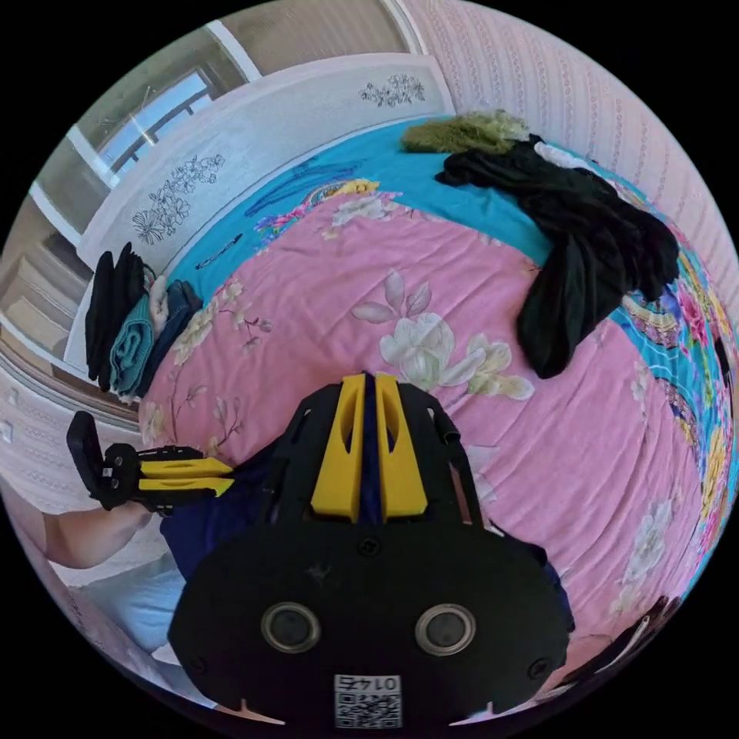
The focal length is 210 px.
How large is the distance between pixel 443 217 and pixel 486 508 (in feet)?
1.292

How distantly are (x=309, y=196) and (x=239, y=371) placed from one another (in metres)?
0.516

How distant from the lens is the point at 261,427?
0.235 m

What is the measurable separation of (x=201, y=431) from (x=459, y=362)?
1.187ft

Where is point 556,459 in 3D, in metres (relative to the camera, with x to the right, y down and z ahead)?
(0.169, 0.075, 0.144)

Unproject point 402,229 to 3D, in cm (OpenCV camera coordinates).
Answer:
(4.8, -22.6, 28.6)

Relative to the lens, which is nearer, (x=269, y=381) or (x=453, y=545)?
(x=453, y=545)

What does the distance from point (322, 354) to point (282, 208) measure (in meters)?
0.537

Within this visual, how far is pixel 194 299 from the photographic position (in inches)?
15.86

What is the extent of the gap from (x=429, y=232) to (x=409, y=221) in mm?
48

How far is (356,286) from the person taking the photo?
0.865ft

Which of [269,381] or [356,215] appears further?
[356,215]

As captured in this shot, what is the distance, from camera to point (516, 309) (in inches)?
7.79

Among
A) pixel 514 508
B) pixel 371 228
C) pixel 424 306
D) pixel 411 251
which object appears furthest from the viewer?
pixel 371 228

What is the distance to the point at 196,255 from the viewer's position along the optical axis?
522mm

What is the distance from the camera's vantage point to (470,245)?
24.4 cm

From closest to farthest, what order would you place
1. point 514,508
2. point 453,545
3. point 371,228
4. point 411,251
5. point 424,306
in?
point 453,545, point 514,508, point 424,306, point 411,251, point 371,228

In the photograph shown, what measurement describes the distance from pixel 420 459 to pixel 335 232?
1.275 ft

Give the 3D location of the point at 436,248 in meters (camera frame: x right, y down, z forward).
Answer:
(0.088, -0.174, 0.255)

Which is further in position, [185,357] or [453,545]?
[185,357]

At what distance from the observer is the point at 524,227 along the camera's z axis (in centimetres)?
23.4

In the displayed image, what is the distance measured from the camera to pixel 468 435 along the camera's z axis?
0.180 metres

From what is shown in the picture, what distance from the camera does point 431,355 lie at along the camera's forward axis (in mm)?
211
